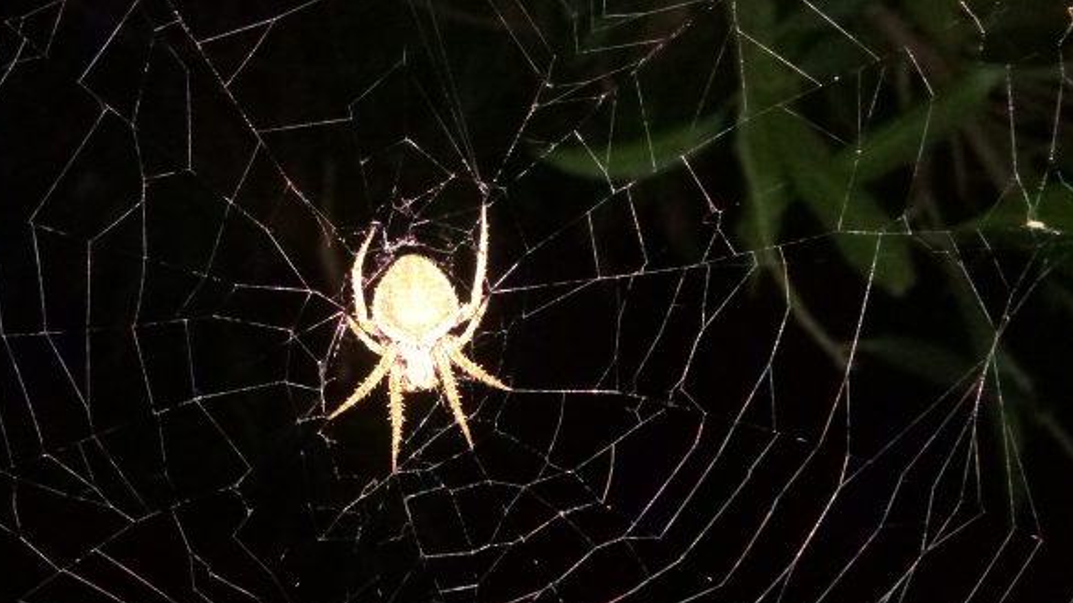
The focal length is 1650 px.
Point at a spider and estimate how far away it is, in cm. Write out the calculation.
Pixel: (417, 332)
Edges: (393, 470), (483, 206)
Apparent size = sqrt((483 - 393)**2 + (470 - 206)**2) = 279 px
True size ~ 3.9 cm
Depth = focal length * true size / apparent size = 1650 * 3.9 / 279 = 23.1 cm
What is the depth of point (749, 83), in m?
0.18
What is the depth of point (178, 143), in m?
0.18
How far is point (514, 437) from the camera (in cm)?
20.3
